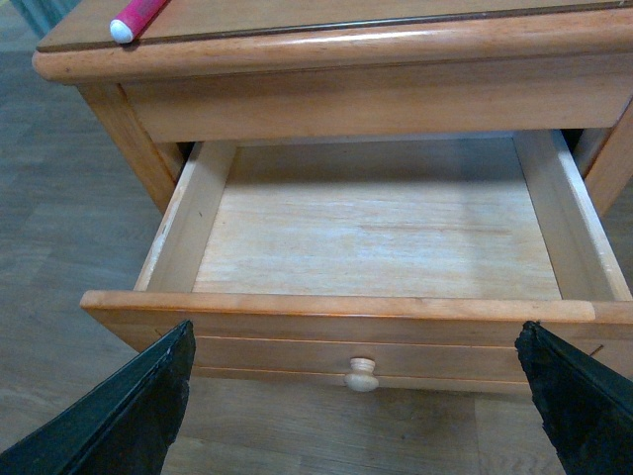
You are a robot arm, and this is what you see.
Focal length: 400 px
- the spot at pixel (x=274, y=372) distance from lens: 13.0 inches.
- Euclidean the spot at pixel (x=76, y=447)–the spot at pixel (x=273, y=351): 9.1 inches.
- the spot at pixel (x=150, y=102) distance from viewpoint: 12.4 inches.
